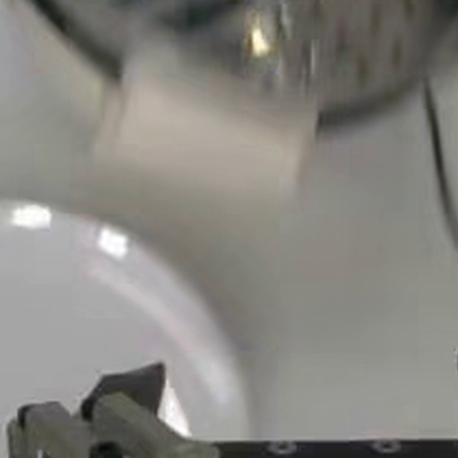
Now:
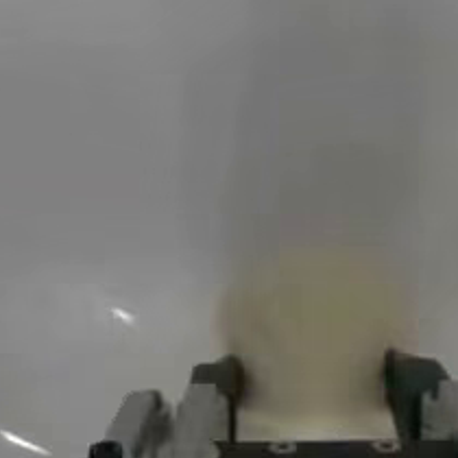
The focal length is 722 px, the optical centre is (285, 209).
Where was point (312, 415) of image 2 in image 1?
out of view
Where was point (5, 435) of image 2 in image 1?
out of view
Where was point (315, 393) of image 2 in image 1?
out of view
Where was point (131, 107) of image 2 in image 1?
out of view
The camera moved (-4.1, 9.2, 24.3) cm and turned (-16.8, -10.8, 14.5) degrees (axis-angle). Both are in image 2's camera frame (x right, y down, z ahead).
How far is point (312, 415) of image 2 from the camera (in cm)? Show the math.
In image 1: out of view, so can't triangulate
Estimated depth ≈ 22.9 cm
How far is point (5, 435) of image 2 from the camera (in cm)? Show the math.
In image 1: out of view, so can't triangulate
Estimated depth ≈ 24.5 cm
